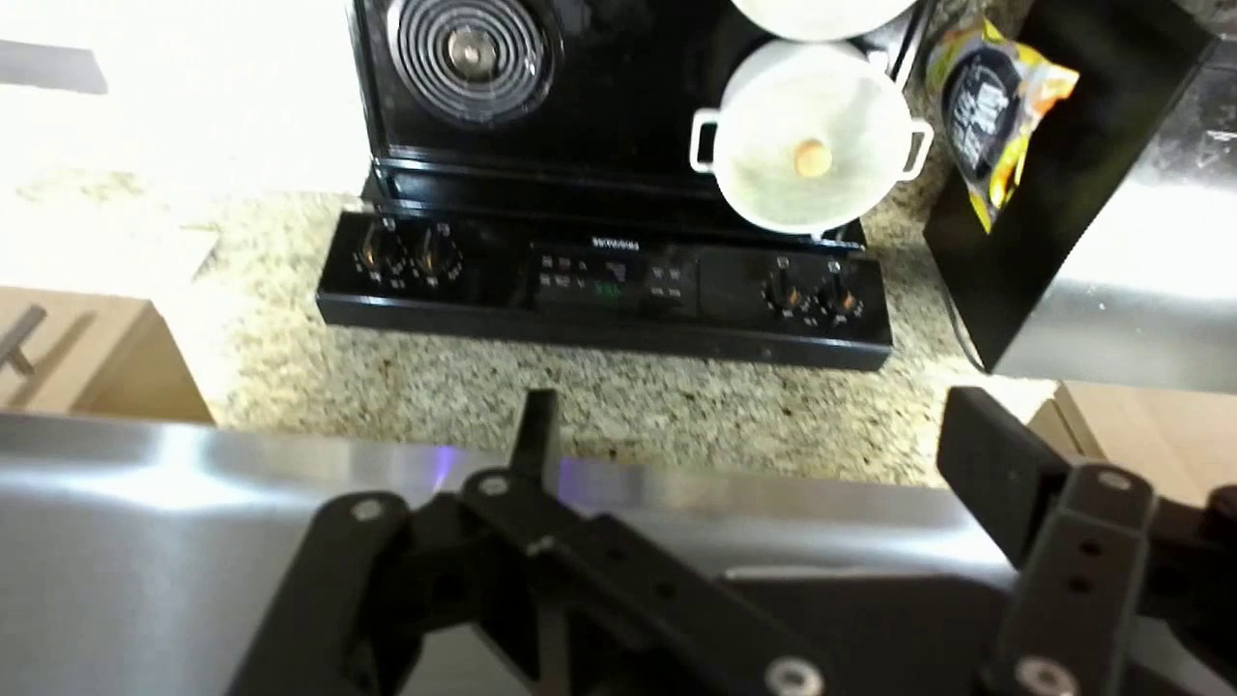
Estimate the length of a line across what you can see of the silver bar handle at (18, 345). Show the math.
True size ≈ 4.4 cm
Edges: (14, 367), (26, 311)
Apparent size = √((26 − 14)² + (367 − 311)²) = 57 px
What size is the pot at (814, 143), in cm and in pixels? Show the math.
True size ≈ 23.9 cm
Edges: (738, 70), (873, 206)
Apparent size = √((873 − 738)² + (206 − 70)²) = 192 px
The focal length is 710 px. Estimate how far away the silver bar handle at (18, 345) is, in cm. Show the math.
Distance = focal length × true size / apparent size = 710 × 4.4 / 57 = 54.8 cm
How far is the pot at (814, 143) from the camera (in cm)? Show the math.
Distance = focal length × true size / apparent size = 710 × 23.9 / 192 = 88.4 cm
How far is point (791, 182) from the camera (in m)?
0.899
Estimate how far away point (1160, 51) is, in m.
0.678
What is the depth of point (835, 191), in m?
0.899
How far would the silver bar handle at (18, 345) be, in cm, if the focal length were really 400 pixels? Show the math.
Distance = focal length × true size / apparent size = 400 × 4.4 / 57 = 30.9 cm
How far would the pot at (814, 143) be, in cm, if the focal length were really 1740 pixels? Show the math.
Distance = focal length × true size / apparent size = 1740 × 23.9 / 192 = 216.6 cm
